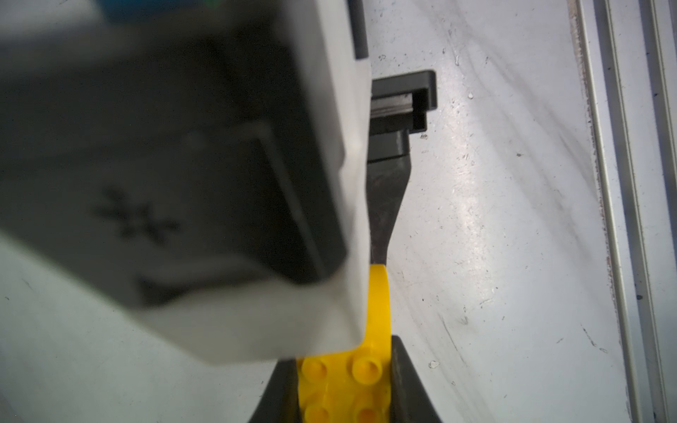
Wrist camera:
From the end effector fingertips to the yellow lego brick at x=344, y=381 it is 2 centimetres.
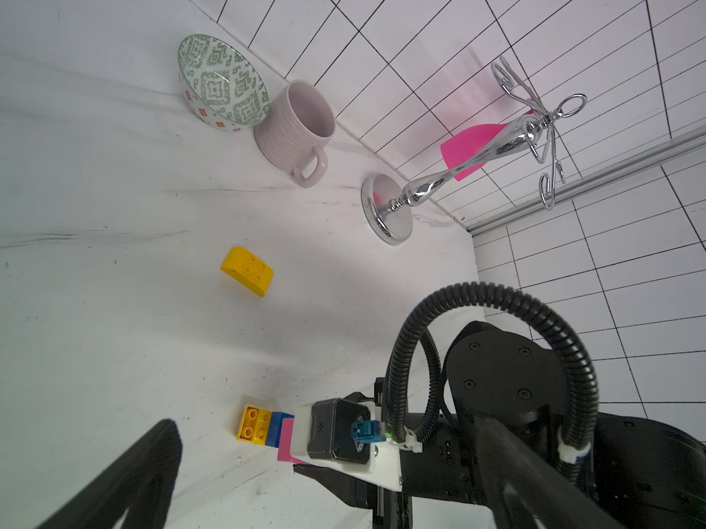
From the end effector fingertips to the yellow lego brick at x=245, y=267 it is 29 centimetres.
